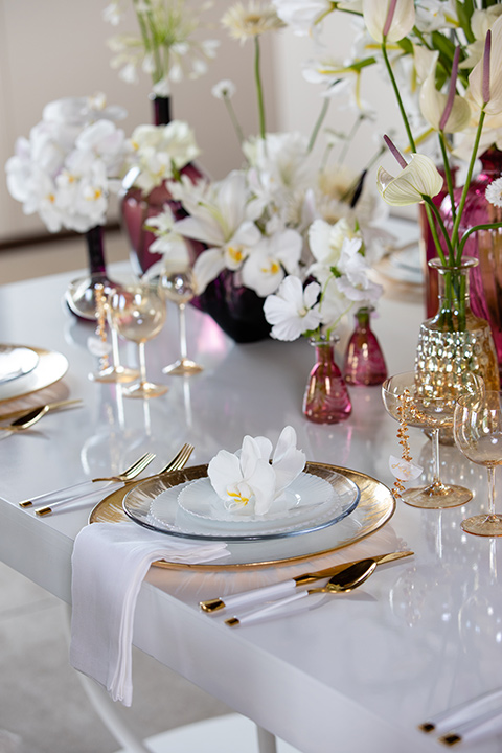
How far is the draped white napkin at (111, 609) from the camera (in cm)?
203.6
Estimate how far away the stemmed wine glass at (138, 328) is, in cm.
268.2
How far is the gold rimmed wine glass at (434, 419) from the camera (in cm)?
224.2
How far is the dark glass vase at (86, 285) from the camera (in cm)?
295.7
